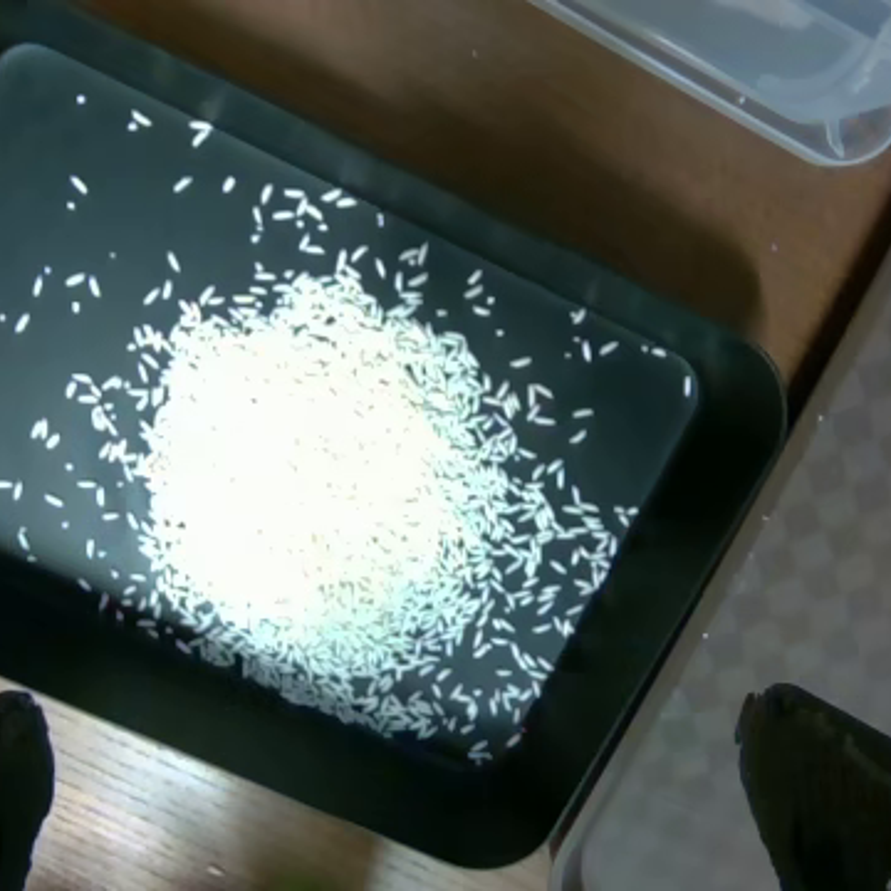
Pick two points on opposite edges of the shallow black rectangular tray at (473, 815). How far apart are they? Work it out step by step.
True span ≈ 19.1 cm
Edges: (118, 721), (362, 153)
Span in the image = √((362 − 118)² + (721 − 153)²) = 618 px
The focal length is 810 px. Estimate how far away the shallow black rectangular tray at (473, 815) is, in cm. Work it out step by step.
Depth = focal length × true span / span in the image = 810 × 19.1 / 618 = 25.0 cm
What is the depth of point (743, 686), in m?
0.285
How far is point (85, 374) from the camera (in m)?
0.262
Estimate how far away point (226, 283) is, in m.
0.256
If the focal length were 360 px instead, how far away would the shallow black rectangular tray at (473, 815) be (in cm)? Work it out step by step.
Depth = focal length × true span / span in the image = 360 × 19.1 / 618 = 11.1 cm
